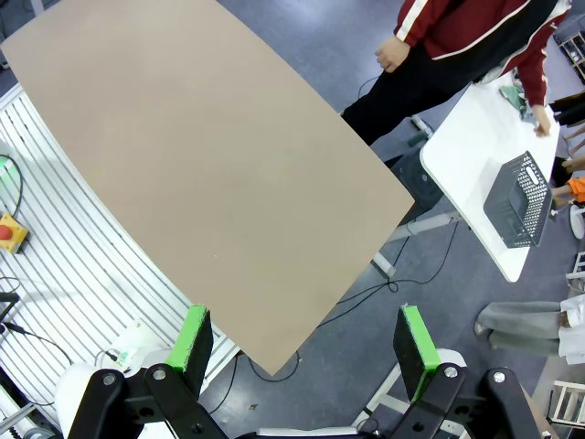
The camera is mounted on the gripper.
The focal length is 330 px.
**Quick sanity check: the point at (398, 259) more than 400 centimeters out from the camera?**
No.

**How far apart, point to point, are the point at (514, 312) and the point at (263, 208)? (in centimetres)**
187.1

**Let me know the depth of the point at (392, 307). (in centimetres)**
181.1

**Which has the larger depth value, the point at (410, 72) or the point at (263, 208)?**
point at (410, 72)

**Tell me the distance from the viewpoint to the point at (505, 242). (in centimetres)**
99.5

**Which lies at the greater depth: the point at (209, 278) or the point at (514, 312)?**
point at (514, 312)

